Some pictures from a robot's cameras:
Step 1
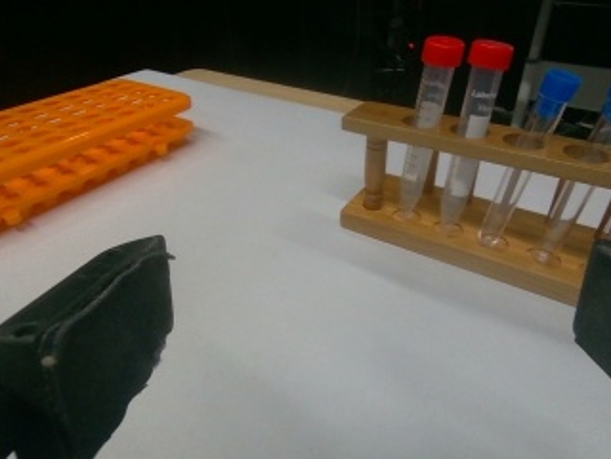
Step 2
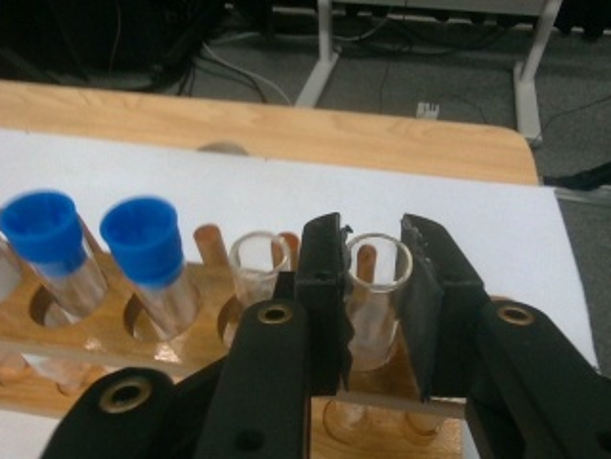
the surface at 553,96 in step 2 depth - 142.3 centimetres.
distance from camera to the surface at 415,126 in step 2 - 35.1 centimetres.
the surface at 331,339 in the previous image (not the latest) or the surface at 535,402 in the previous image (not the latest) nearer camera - The surface at 535,402 in the previous image (not the latest).
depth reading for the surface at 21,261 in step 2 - 14.0 centimetres.
